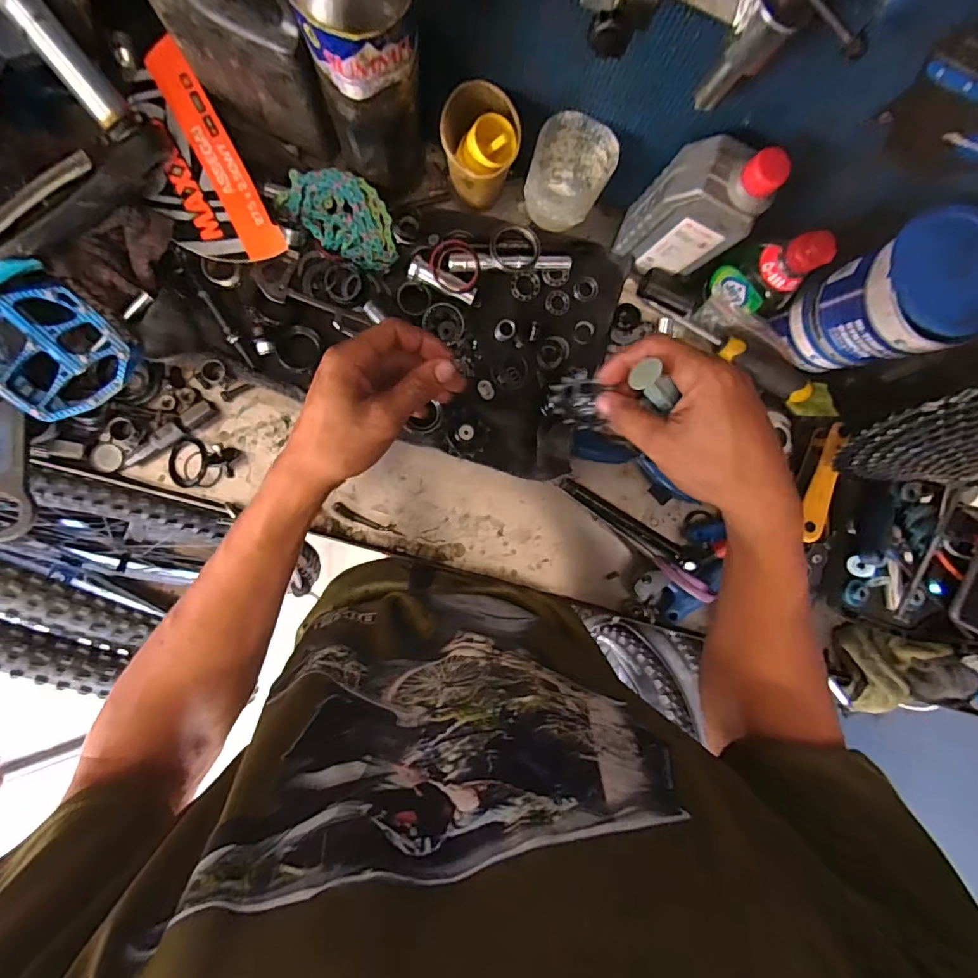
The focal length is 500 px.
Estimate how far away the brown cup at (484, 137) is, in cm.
46.3
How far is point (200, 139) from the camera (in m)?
0.452
